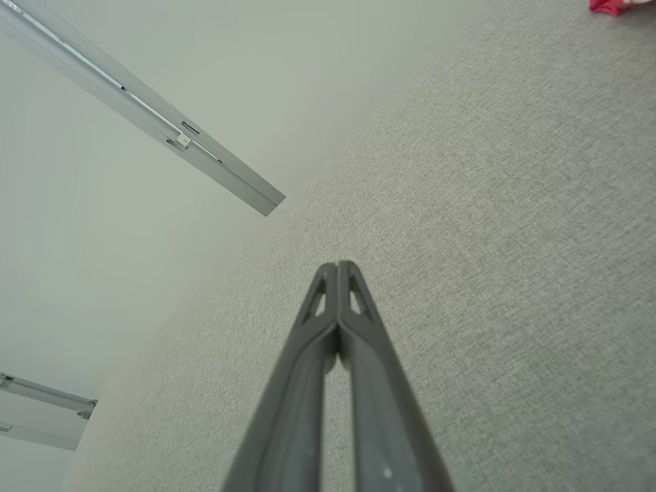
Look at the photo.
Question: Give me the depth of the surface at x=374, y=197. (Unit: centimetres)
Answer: Roughly 27.5 centimetres.

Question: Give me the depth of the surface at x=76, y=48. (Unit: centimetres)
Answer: Roughly 53.6 centimetres.

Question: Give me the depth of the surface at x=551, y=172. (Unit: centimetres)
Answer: Roughly 17.5 centimetres.

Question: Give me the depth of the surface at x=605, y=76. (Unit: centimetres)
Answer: Roughly 18.3 centimetres.

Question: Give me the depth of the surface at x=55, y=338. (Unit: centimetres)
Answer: Roughly 94.3 centimetres.

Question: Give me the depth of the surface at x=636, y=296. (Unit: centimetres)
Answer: Roughly 12.6 centimetres.

